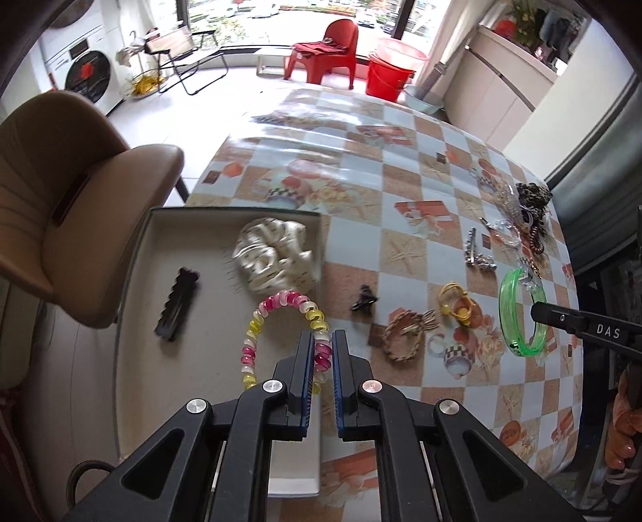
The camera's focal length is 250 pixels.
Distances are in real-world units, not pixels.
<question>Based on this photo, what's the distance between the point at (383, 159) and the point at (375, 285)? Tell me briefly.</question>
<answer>Straight line: 8.7 inches.</answer>
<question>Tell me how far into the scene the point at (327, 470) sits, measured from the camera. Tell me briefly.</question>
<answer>Approximately 7.8 inches.</answer>
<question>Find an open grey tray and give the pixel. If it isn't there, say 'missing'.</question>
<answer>(133, 281)</answer>
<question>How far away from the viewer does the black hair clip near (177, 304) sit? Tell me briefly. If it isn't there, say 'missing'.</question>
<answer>About 9.0 inches.</answer>
